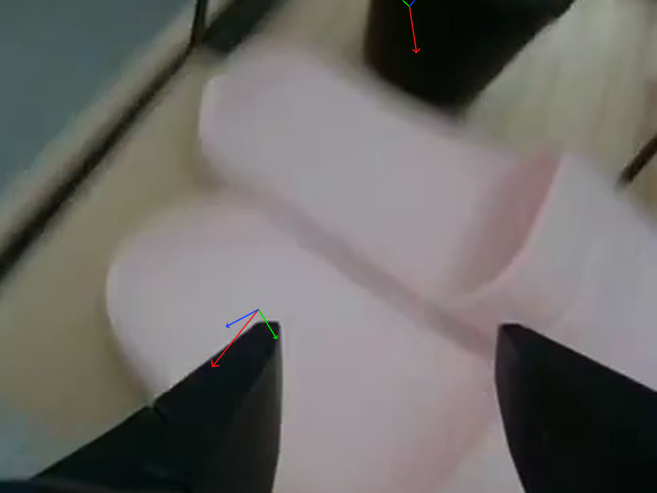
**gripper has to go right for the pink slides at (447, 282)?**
yes

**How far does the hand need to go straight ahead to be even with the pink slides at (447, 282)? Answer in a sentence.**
The remaining forward travel before the fingers are even with the pink slides at (447, 282) is 10.8 centimeters.

